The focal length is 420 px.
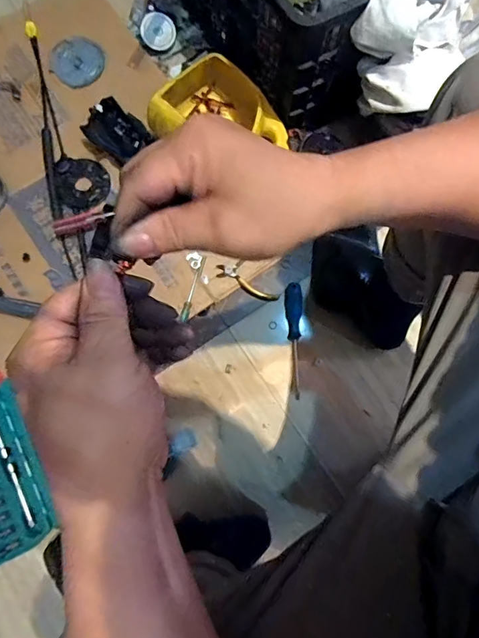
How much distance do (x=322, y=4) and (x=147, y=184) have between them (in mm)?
716

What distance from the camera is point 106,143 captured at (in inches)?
29.35

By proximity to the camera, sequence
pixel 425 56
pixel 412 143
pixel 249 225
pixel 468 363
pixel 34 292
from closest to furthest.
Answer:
pixel 249 225 → pixel 412 143 → pixel 468 363 → pixel 425 56 → pixel 34 292

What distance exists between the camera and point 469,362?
1.162ft

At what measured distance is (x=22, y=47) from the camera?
84.3 cm

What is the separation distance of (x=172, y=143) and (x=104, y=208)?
23.96 inches

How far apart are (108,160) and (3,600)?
72.4cm

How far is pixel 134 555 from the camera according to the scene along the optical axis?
0.21 meters

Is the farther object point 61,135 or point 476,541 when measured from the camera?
point 61,135

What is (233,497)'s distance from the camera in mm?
700

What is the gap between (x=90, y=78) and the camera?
0.83 m

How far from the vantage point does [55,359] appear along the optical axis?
0.682ft

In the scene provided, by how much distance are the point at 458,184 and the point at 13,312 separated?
2.339ft

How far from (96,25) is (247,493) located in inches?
35.20

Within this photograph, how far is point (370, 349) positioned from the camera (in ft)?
2.42

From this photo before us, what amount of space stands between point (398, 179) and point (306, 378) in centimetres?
53.8

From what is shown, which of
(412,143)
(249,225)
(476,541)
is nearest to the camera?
(249,225)

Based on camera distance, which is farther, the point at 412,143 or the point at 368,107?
the point at 368,107

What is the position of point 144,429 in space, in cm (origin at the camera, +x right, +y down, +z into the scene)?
(-4.4, 5.2, 21.0)

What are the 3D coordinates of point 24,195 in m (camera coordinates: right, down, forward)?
(-0.381, -0.224, 0.799)

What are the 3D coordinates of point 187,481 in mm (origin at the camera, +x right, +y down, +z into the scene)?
(-78, 257, 697)

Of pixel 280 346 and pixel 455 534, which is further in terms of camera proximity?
pixel 280 346

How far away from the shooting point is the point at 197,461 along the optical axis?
2.322 ft
